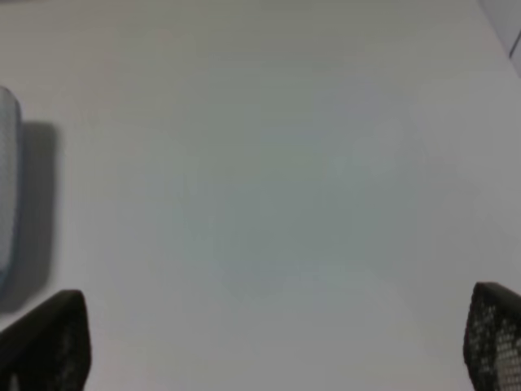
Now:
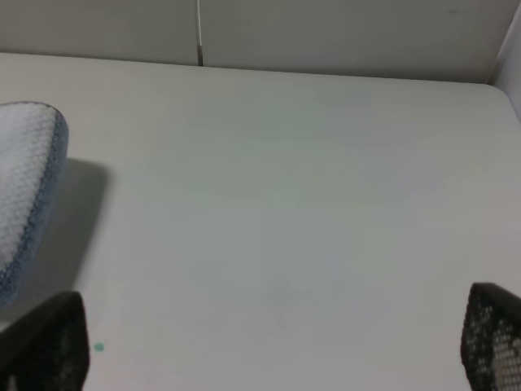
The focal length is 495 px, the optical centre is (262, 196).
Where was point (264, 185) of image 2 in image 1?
[213, 121]
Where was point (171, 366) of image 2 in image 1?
[146, 330]
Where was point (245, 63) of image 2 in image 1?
out of view
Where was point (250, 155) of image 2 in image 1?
[193, 89]
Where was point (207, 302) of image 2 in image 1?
[173, 258]
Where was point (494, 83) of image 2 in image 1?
out of view
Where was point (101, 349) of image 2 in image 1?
hidden
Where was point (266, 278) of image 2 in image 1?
[231, 222]
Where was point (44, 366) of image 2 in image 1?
on the gripper
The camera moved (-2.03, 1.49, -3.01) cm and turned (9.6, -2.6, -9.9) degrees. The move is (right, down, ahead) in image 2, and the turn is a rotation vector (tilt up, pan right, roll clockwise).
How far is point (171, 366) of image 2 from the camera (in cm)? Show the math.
In image 1: (146, 330)
Lens distortion: small
With the camera's turn undone = (146, 330) rotated by (-9.6, 2.6, 9.9) degrees = (134, 400)
Shift in x = 134 - 171 = -37 px
Pixels from centre = 134 - 262 = -128 px
Depth = (focal length * move right - pixels from centre * move ahead) / shift = (495 * (-2.03) - (-128) * (-3.01)) / (-37) = (-1004.85 - 385.28) / (-37) = -1390.13 / (-37) = 37.6 cm
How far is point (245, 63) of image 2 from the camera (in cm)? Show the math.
In image 1: out of view, so can't triangulate
Depth by eye ~ 70.3 cm
